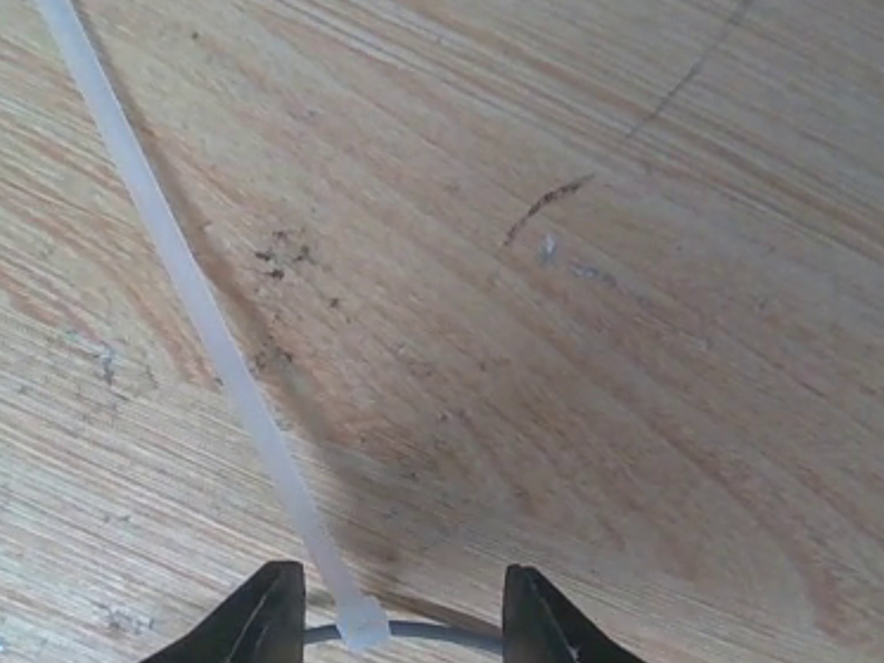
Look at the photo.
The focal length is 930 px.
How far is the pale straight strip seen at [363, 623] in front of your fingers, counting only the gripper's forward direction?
0.6 centimeters.
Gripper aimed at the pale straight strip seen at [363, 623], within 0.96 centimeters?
No.
